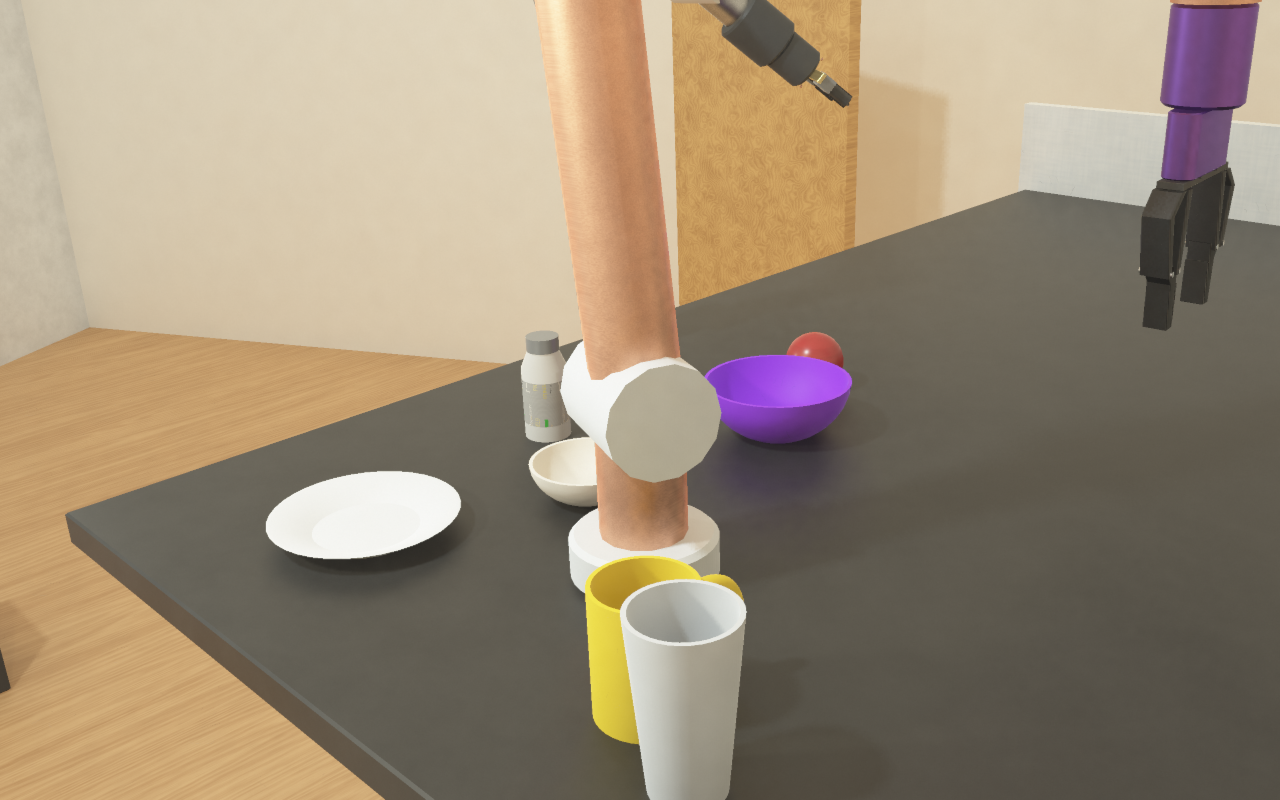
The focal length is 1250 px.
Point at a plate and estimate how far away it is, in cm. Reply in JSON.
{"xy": [363, 515], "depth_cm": 101.0}
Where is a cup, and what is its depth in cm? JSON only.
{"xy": [685, 684], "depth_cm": 63.2}
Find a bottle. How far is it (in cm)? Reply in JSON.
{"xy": [544, 388], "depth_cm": 112.4}
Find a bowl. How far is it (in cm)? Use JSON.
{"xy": [779, 389], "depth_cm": 118.9}
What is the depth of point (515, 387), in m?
1.277
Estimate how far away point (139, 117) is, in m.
3.850
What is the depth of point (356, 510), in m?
1.019
